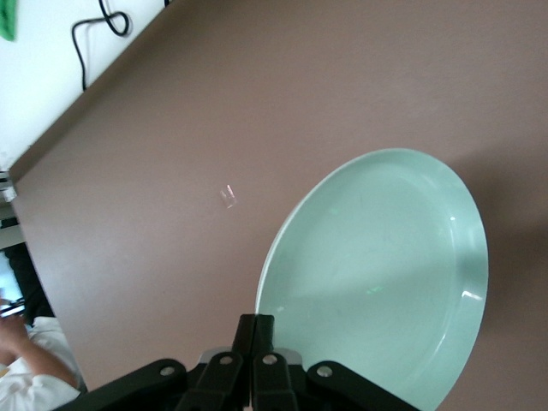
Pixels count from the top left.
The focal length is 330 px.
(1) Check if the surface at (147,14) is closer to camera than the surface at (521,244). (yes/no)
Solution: no
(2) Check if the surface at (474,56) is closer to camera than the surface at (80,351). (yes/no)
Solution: yes
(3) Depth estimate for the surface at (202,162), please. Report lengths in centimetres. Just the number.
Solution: 48.7
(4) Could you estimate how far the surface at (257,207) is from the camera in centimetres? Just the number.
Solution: 45.6
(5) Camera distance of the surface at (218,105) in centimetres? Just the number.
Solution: 45.1
